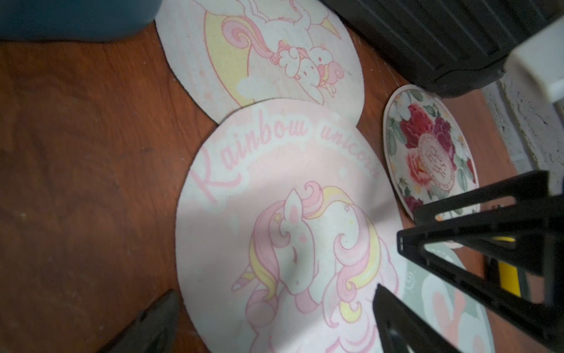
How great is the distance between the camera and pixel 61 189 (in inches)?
3.45

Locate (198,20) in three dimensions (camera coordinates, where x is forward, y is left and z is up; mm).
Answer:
(134, 54, 102)

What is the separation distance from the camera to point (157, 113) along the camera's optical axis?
111mm

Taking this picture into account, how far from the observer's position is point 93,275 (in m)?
0.086

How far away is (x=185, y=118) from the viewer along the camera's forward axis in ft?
0.385

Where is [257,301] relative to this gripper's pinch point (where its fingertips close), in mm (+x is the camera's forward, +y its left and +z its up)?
(18, 12, -14)

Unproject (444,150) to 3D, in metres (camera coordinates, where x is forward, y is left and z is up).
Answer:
(0.240, -0.202, 0.035)

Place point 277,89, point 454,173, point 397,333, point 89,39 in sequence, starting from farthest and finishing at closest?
point 454,173
point 277,89
point 89,39
point 397,333

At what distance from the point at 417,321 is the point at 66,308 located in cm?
13.6

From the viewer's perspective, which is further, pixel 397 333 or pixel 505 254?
pixel 505 254

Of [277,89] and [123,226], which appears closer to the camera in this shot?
[123,226]

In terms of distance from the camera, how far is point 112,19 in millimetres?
93

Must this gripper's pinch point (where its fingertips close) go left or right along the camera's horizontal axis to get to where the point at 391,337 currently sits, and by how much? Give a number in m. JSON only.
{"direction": "right", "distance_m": 0.047}

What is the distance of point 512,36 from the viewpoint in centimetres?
17.0

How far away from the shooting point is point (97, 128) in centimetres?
9.8

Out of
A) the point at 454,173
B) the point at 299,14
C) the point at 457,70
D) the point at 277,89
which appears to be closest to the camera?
the point at 277,89

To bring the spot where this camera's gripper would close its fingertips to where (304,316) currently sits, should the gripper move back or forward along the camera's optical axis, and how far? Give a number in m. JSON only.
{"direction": "forward", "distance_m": 0.028}

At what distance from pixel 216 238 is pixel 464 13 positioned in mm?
259

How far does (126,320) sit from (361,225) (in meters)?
0.155

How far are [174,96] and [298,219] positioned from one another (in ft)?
0.346

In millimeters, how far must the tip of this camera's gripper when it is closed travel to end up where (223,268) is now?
33

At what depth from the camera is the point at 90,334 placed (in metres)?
0.082

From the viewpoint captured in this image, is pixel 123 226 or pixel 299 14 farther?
pixel 299 14

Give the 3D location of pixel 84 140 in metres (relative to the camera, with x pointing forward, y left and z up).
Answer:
(0.095, 0.093, 0.019)

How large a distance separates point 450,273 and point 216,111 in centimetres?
16.4

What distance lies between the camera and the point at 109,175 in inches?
3.79
